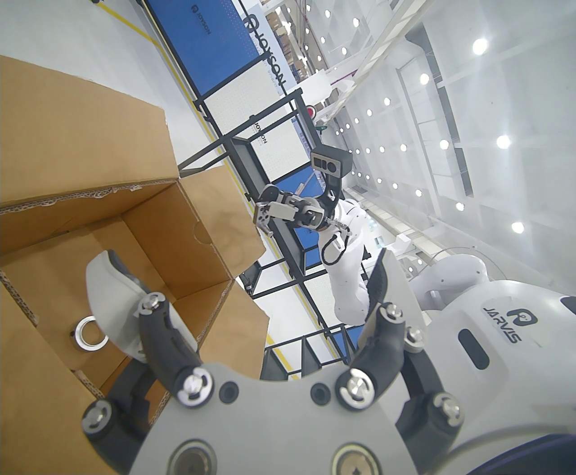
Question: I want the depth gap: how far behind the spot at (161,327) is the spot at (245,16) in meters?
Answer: roughly 2.36 metres

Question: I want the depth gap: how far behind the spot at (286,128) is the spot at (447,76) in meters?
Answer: roughly 0.94 metres

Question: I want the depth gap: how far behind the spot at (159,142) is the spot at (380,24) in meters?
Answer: roughly 3.47 metres

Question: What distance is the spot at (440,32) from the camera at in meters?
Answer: roughly 3.37 metres

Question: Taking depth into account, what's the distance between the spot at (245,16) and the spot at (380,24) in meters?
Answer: roughly 3.10 metres

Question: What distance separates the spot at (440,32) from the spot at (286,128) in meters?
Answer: roughly 3.58 metres

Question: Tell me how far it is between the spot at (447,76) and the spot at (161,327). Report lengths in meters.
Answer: roughly 5.79 metres

